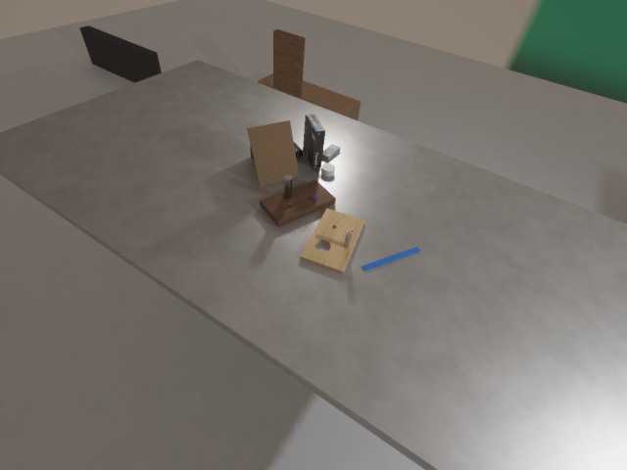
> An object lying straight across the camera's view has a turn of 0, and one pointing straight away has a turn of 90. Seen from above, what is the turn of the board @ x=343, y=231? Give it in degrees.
69
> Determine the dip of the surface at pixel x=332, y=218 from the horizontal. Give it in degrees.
0
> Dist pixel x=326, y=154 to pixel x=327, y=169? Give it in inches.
3.6
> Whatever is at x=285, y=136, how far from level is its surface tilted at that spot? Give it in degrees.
62
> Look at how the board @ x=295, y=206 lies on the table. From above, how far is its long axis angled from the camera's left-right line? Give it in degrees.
35
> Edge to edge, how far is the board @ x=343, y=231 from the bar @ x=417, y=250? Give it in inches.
1.3
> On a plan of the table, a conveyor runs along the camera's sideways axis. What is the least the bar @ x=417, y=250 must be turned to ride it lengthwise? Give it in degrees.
26
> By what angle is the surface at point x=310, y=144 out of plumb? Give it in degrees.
1
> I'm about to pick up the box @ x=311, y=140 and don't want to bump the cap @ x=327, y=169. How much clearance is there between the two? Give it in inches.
0.5
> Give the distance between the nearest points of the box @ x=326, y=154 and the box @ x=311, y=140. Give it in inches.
0.5
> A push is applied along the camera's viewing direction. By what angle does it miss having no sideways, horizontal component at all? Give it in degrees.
44
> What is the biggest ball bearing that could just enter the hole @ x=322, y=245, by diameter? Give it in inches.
1.6
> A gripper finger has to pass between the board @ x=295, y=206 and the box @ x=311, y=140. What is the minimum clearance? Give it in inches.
3.2
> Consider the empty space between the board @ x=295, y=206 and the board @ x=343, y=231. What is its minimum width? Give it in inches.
0.4
